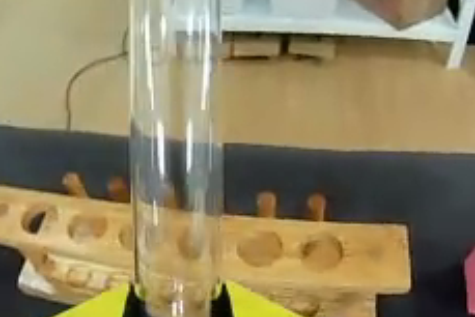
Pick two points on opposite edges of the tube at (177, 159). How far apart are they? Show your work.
Real size: about 2.1 cm
Endpoints: (131, 159), (220, 159)
Apparent size = 220 - 131 = 89 px
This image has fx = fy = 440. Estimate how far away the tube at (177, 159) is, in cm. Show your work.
Distance from the camera = focal length * real size / apparent size = 440 * 2.1 / 89 = 10.4 cm
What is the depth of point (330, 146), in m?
1.319
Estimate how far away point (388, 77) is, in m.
1.487
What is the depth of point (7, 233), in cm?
22.8
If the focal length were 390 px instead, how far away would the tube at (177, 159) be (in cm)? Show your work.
Distance from the camera = focal length * real size / apparent size = 390 * 2.1 / 89 = 9.2 cm
